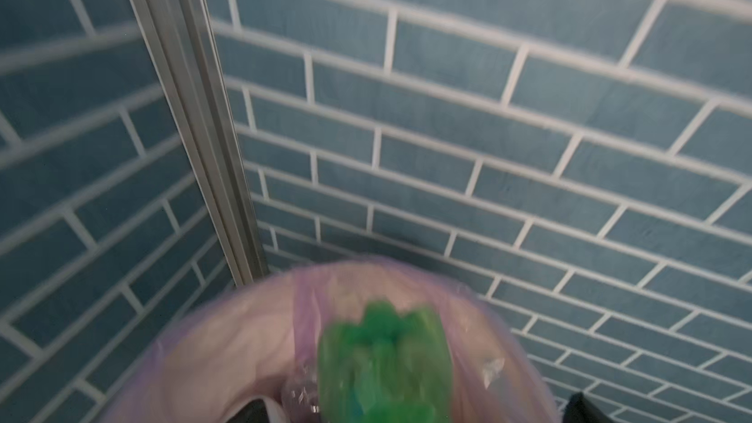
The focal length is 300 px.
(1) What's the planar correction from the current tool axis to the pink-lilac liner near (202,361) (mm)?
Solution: 147 mm left, then 83 mm down
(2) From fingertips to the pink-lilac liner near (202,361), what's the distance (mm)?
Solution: 194 mm
